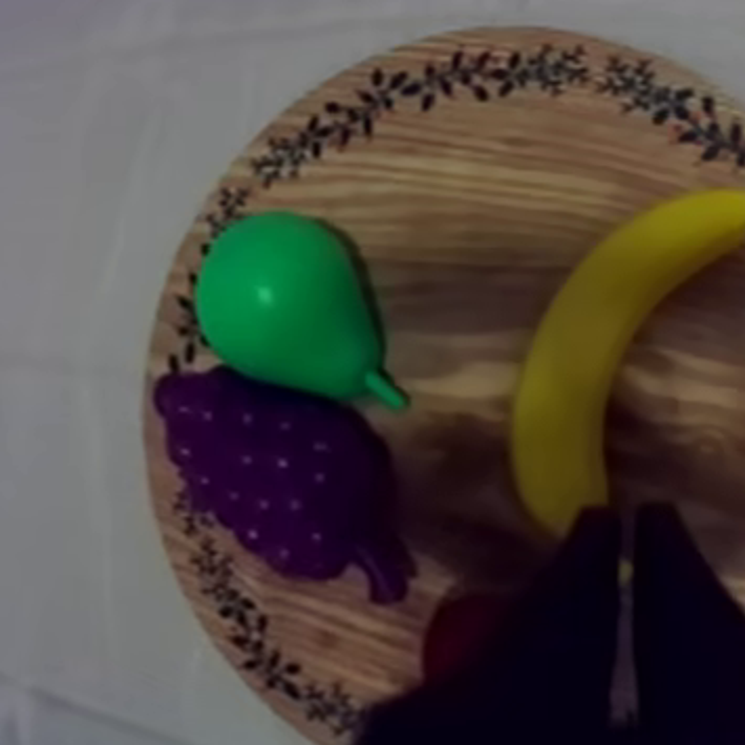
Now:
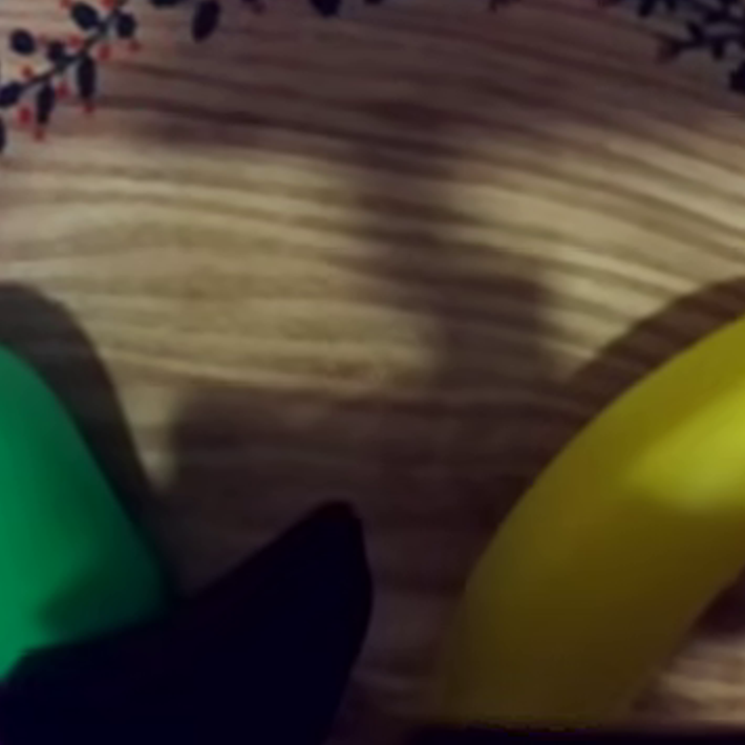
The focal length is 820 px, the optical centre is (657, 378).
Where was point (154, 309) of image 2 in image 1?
[395, 230]
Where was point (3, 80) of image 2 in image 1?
[321, 125]
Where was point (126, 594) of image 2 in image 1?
[368, 347]
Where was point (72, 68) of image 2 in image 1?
[360, 121]
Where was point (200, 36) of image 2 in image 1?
[425, 109]
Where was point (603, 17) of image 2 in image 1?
[598, 98]
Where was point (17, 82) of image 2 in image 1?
[329, 126]
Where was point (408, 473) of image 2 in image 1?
[513, 300]
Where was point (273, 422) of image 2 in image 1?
[450, 280]
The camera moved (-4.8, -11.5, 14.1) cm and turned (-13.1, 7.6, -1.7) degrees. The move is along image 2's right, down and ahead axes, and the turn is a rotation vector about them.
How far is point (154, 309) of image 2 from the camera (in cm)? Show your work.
Same point in image 1: (395, 230)
Lens distortion: too large to triangulate
Depth by eye ≈ 12.7 cm
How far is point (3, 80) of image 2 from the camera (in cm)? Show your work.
Same point in image 1: (321, 125)
Lens distortion: too large to triangulate
Depth by eye ≈ 10.9 cm
